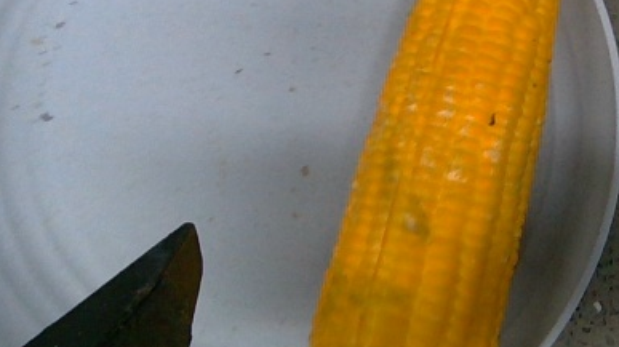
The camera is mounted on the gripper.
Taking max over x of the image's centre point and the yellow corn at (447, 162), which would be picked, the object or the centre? the object
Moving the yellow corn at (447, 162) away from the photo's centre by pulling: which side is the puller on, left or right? right
